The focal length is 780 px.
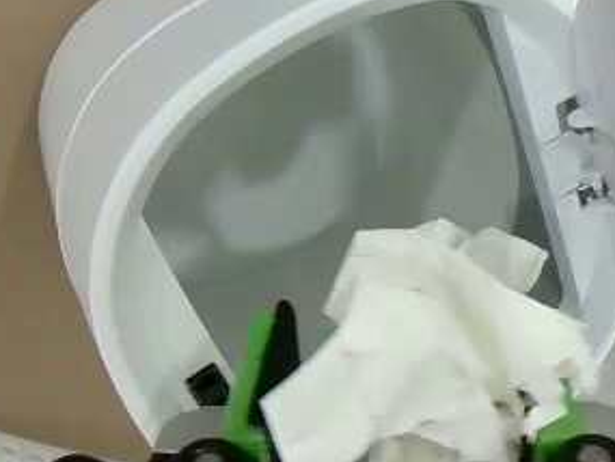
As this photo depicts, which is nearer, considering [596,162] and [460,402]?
[460,402]

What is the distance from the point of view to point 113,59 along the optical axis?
0.566ft

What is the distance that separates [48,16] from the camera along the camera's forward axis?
9.59 inches

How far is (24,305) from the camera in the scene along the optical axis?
275mm

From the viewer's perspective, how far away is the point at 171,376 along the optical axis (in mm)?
154

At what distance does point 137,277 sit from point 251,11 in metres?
0.054

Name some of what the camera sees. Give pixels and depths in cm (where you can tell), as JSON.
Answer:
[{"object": "crumpled white paper", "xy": [434, 357]}, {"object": "white bin", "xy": [139, 143], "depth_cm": 13.3}]

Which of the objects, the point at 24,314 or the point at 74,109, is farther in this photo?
the point at 24,314

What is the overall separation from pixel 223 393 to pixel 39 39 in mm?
144

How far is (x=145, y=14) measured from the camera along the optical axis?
0.185 metres

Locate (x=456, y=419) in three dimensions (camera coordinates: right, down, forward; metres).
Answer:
(0.022, 0.029, 0.116)

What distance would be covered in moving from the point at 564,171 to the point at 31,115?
17.3cm

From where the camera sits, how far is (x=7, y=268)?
26.8 centimetres

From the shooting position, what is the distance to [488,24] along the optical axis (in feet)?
0.552

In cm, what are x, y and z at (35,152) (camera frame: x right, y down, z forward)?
(-9.4, -2.5, 25.8)

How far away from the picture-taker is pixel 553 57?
166 mm

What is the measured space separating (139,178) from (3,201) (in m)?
0.146
